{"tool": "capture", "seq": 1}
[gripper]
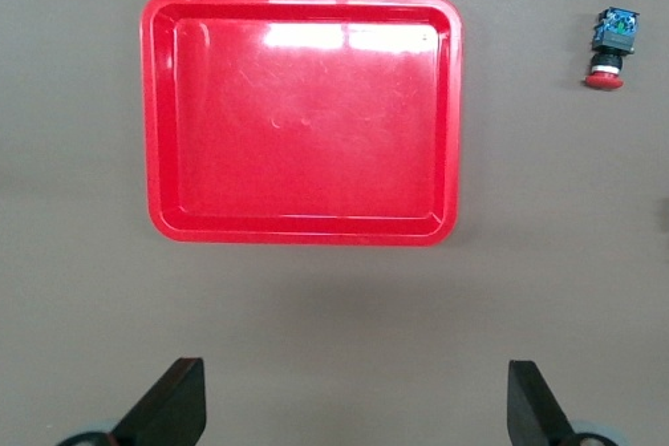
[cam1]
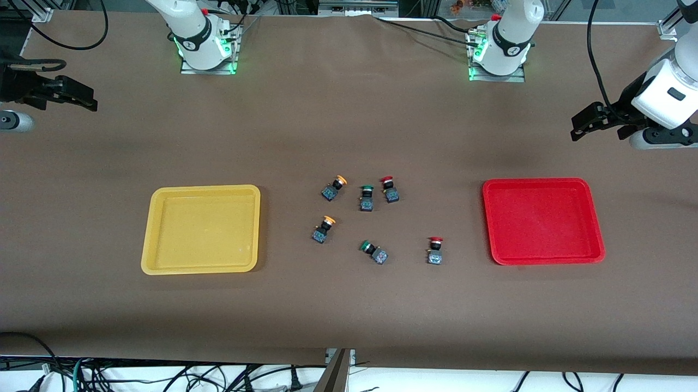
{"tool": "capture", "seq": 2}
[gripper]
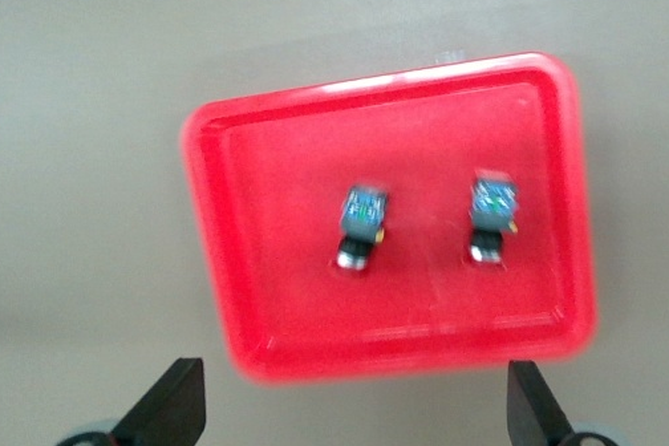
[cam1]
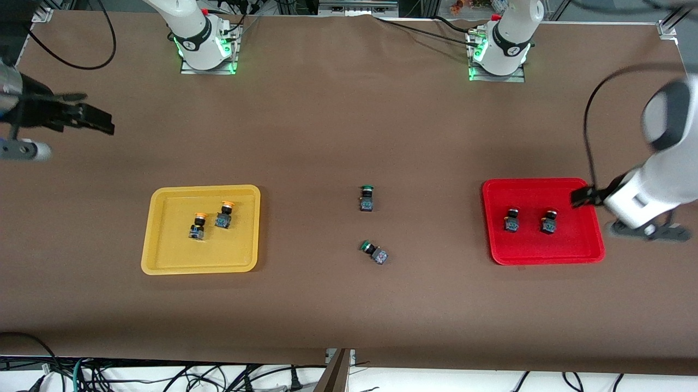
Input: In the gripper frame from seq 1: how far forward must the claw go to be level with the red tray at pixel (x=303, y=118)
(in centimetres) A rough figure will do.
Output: Along the tool axis, the red tray at pixel (x=303, y=118) sits beyond the tool tip by 41cm.
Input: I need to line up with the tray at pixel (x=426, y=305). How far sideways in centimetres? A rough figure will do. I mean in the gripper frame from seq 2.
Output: Laterally, the tray at pixel (x=426, y=305) lies away from the gripper tips by 4cm to the right.
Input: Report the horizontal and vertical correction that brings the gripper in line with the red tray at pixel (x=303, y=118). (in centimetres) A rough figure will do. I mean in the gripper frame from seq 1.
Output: The planar move that aligns the end effector with the red tray at pixel (x=303, y=118) is 9cm to the left and 9cm up.
